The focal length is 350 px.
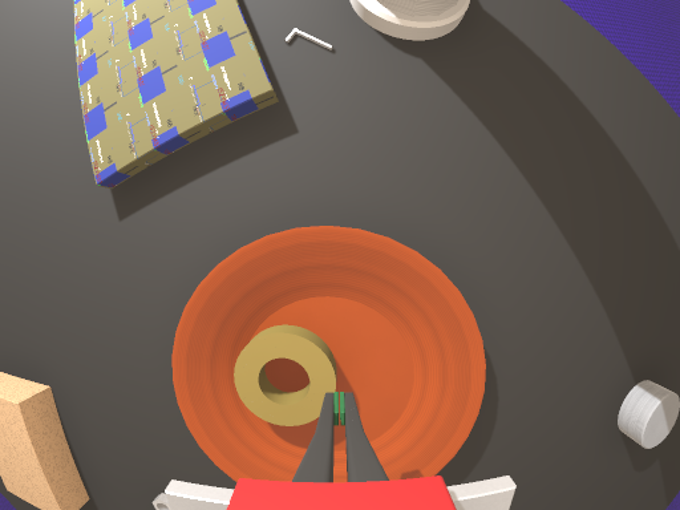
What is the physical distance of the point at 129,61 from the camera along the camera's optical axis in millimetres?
192

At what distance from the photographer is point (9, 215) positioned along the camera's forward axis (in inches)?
8.66

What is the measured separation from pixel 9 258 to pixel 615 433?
0.60m

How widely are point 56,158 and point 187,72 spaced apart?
148 mm

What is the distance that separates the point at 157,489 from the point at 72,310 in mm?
175

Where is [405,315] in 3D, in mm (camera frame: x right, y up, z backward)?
(41, -38, -211)

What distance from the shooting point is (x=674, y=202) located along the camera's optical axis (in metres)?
0.21

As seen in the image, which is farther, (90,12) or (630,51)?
(630,51)

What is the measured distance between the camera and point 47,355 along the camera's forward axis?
225 millimetres

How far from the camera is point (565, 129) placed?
0.21m

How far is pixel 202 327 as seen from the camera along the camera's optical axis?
20.2 cm

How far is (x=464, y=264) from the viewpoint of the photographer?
0.711 feet

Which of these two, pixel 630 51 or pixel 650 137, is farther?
pixel 630 51

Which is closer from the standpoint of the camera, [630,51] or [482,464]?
[482,464]

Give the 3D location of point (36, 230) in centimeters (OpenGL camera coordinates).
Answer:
(-26.6, 2.2, -22.0)

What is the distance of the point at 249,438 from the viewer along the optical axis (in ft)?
0.70

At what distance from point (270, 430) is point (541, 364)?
0.671ft

